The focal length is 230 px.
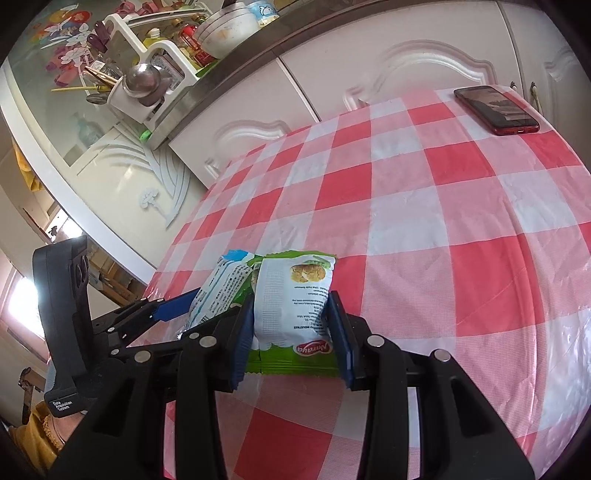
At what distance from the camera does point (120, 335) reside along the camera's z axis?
0.137m

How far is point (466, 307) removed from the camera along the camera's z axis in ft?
0.291

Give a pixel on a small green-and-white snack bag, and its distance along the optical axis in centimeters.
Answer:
(295, 292), 11.2 centimeters

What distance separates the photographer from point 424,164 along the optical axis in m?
0.166

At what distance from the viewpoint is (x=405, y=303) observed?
4.42 inches

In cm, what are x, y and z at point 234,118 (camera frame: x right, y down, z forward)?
(-12.5, -26.3, 42.3)

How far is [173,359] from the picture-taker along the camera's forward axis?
0.231ft

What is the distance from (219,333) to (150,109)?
561 millimetres

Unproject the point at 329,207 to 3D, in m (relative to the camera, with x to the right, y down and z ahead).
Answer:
(0.033, -0.031, 0.201)

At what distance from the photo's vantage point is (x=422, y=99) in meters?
0.239

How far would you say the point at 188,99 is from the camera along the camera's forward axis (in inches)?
14.91

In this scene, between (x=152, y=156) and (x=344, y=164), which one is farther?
(x=152, y=156)

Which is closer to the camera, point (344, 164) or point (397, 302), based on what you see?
point (397, 302)

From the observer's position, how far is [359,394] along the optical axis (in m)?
0.094

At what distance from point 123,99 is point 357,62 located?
1.663 ft

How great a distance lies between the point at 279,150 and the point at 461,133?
292 millimetres

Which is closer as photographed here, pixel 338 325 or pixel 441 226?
pixel 338 325

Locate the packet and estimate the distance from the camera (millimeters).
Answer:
(218, 288), 182 millimeters

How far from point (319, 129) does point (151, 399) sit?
388 millimetres
